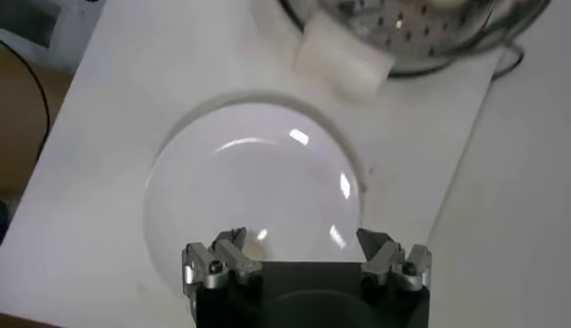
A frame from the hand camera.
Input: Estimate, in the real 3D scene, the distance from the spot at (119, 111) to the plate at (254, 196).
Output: 0.223 m
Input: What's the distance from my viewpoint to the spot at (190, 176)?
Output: 0.427 m
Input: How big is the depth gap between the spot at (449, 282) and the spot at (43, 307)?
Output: 0.131 m
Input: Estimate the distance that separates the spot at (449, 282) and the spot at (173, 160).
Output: 0.515 m
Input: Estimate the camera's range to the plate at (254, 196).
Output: 0.450 m
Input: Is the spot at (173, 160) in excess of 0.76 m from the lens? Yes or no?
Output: no
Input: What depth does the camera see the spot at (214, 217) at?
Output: 0.440 m
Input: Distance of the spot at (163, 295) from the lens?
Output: 0.432 m
